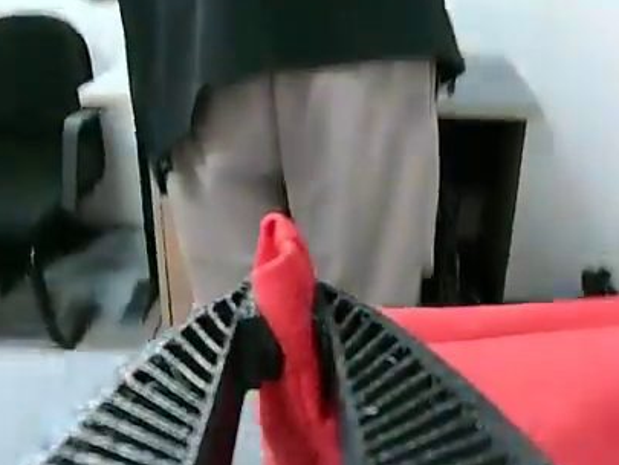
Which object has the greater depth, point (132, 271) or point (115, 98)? point (132, 271)
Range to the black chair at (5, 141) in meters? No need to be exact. around 2.1 meters
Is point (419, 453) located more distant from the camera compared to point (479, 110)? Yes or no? no
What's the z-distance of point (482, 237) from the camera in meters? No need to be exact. around 1.6 meters
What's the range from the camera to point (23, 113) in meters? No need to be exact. around 2.1 meters
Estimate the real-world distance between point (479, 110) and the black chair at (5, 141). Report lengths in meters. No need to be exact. around 1.5 meters
